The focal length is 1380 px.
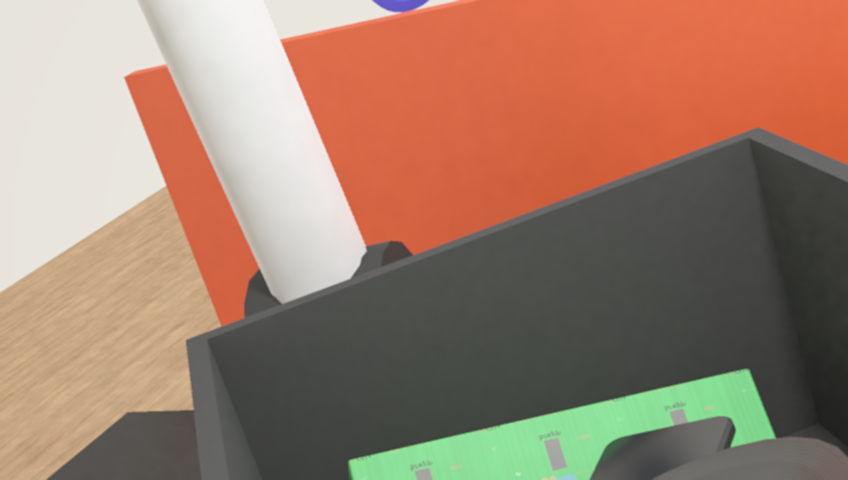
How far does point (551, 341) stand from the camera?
0.912m

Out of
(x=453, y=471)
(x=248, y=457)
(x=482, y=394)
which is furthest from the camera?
(x=482, y=394)

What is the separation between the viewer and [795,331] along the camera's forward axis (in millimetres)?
947

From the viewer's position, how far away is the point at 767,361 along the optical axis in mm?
949

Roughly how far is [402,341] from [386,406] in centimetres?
4.5

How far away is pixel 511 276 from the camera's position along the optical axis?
0.894 metres

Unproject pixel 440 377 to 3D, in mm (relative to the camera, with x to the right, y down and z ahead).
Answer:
(11, 90, 903)

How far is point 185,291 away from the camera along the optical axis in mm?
4921

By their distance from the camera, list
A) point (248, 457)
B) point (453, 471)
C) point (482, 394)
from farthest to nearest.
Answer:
point (482, 394) > point (248, 457) > point (453, 471)

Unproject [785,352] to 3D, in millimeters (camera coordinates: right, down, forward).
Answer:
(249, 77, 950)

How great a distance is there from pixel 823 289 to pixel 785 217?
53mm

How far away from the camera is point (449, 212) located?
4.383ft

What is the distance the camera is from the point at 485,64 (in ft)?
4.088

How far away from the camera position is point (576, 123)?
4.030ft

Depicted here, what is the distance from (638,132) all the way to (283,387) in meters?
0.463

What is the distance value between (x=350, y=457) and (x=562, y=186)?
0.443m

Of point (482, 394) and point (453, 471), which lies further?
point (482, 394)

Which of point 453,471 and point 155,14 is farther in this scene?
point 155,14

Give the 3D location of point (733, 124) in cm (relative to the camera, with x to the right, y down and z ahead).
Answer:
(26.0, -9.7, 115.8)

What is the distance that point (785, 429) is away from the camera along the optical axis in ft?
3.168

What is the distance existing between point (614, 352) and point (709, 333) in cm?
6.8

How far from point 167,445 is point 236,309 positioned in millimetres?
264
